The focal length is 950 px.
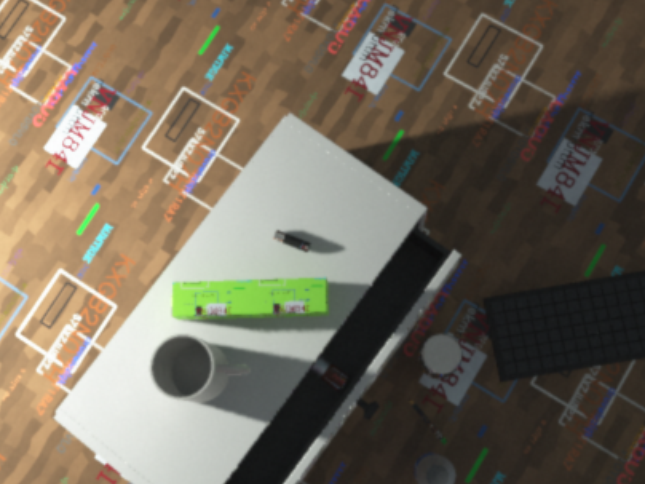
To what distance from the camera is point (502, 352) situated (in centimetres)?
145.3

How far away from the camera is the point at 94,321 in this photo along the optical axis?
1522mm

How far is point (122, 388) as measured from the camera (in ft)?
4.144

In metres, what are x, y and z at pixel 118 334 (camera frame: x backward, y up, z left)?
(-1.277, -0.125, 0.275)

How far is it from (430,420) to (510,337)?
176 mm

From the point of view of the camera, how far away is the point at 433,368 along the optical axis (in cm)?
136.3

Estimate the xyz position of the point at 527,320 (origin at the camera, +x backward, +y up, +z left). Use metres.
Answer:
(-1.463, -0.120, -0.314)

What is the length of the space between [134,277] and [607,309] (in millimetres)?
744

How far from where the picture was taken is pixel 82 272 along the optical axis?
153.9cm

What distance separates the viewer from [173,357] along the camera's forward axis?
1.245m

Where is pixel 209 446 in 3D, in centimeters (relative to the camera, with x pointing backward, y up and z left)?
(-124.1, -26.6, 14.7)

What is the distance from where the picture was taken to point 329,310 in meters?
1.264

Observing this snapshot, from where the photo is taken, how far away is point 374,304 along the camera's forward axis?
136.9 cm

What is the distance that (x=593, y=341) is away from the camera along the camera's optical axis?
144.7cm
